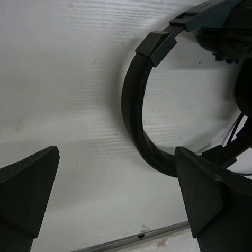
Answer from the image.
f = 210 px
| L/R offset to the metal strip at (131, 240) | Right: 11 millimeters. |
